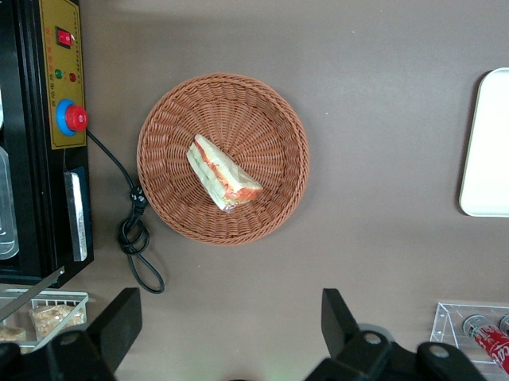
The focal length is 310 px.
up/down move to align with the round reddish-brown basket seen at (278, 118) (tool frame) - up 11.9 cm
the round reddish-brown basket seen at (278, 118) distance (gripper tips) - 40.4 cm
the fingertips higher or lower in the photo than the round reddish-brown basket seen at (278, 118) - lower
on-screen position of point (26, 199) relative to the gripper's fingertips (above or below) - above
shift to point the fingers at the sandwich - left 3.8 cm, then up 3.1 cm
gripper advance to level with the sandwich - 32.2 cm
